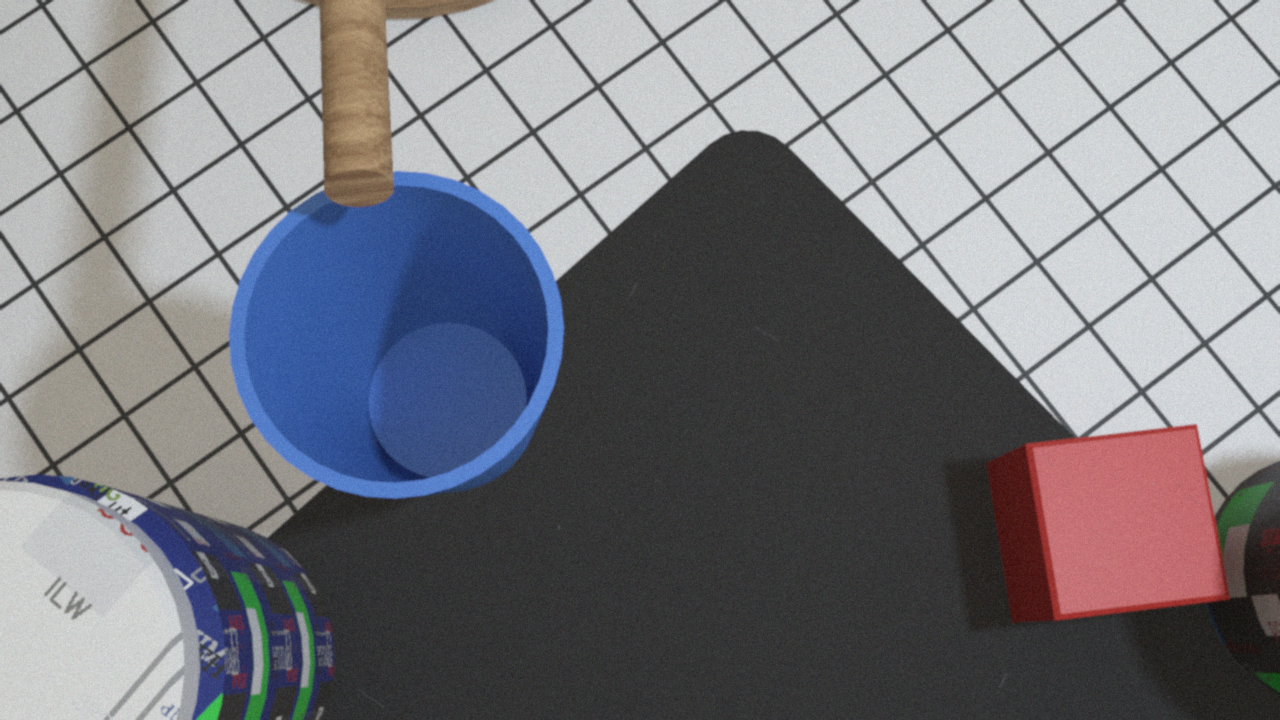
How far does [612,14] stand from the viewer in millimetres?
474

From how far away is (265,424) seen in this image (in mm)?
290

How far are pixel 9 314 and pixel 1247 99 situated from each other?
389 mm

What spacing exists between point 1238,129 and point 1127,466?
0.441ft

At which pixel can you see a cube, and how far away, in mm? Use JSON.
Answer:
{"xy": [1106, 525], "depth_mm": 398}

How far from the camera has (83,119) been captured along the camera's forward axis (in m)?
0.466

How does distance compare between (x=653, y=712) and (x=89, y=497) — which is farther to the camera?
(x=653, y=712)

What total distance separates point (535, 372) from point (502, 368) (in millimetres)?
44

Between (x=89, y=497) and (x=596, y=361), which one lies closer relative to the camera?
(x=89, y=497)

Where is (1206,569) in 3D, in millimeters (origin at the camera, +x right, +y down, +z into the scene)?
(150, 56, 396)

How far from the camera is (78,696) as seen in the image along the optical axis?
0.291 m

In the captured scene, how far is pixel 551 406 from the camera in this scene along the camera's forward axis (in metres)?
0.450

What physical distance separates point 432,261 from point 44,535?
0.101m

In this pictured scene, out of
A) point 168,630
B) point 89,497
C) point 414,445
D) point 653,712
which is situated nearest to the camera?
point 168,630

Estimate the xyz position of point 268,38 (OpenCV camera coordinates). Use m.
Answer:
(-0.117, -0.101, 0.471)

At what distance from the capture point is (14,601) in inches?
11.58

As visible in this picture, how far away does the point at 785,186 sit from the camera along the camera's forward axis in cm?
46.4

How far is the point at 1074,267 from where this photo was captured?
460 mm
